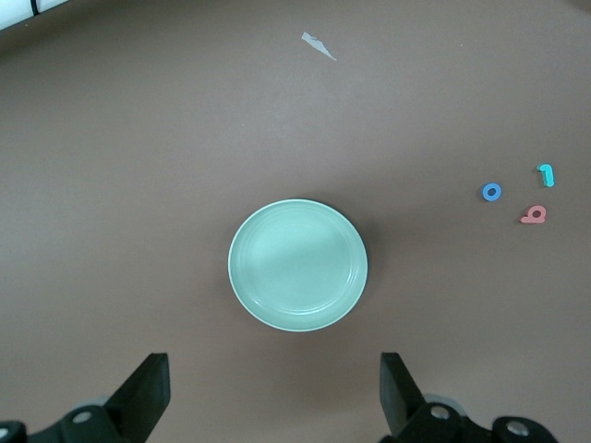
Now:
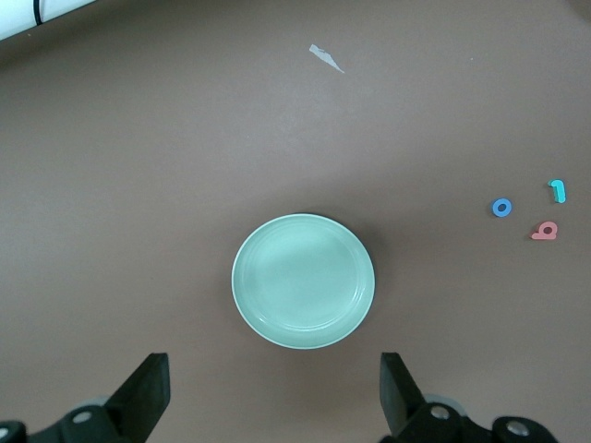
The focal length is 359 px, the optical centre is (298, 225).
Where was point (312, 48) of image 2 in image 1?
[304, 36]
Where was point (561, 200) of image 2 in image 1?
[550, 184]
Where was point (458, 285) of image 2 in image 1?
[449, 268]
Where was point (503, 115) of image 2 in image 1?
[493, 101]
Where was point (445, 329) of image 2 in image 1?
[437, 311]
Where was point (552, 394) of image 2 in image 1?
[541, 374]
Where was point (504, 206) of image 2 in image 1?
[494, 190]
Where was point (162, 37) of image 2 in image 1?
[158, 26]
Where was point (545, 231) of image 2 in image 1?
[534, 214]
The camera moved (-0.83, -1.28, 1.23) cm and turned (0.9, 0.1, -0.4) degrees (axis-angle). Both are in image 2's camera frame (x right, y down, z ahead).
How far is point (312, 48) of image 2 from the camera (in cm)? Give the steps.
Match in image 1: (304, 36)
Lens distortion: small
With the camera's turn undone = (304, 36) rotated by (-0.9, -0.1, 0.4) degrees = (305, 43)
Shift in x = 305 - 312 = -7 px, too small to triangulate
Estimated depth: about 45.5 cm
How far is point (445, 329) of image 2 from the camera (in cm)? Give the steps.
Match in image 1: (437, 311)
Lens distortion: small
With the camera's turn undone = (437, 311) rotated by (-0.9, -0.1, 0.4) degrees = (436, 318)
Shift in y = 318 - 329 = -11 px
Pixels from centre = 318 - 225 = 93 px
Depth = (focal length * move down - pixels from centre * move ahead) / shift = (359 * (-1.28) - 93 * 1.23) / (-11) = (-459.52 - 114.39) / (-11) = -573.91 / (-11) = 52.2 cm
